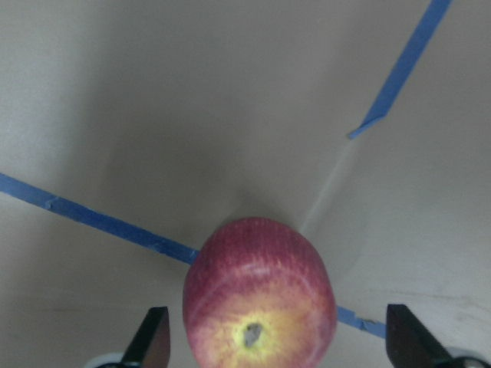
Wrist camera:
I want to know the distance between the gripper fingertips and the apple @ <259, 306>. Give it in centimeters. Approximately 1.8 centimeters
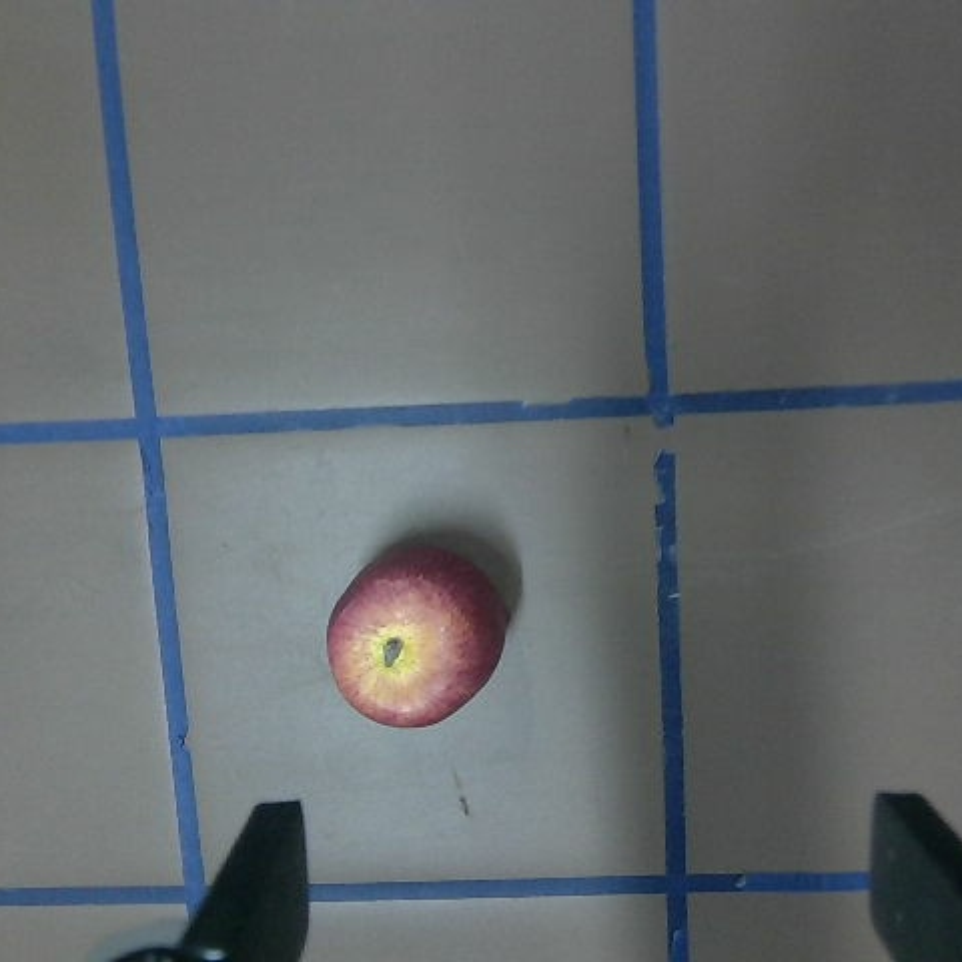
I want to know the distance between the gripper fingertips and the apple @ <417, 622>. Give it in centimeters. Approximately 23.4 centimeters
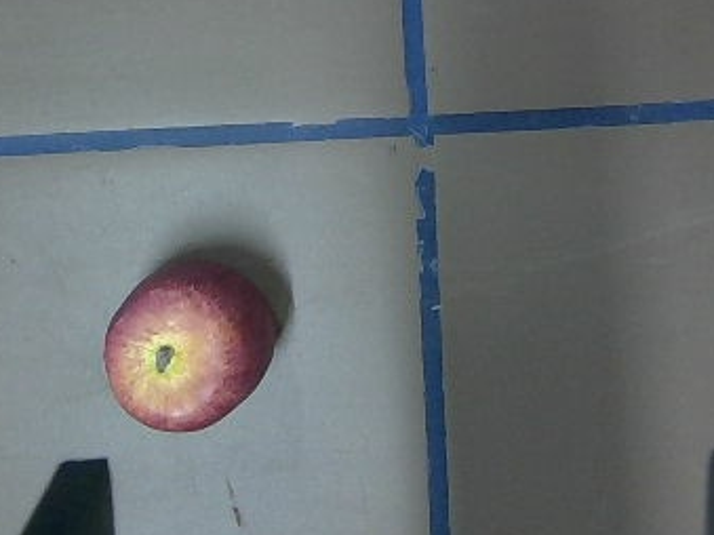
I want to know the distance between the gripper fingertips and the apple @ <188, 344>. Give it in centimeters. Approximately 28.8 centimeters
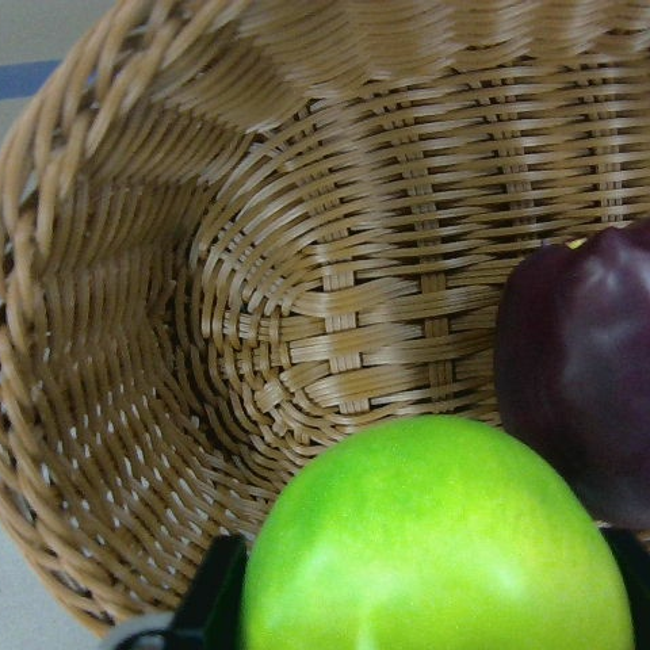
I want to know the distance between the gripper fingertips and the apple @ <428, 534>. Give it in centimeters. Approximately 4.1 centimeters
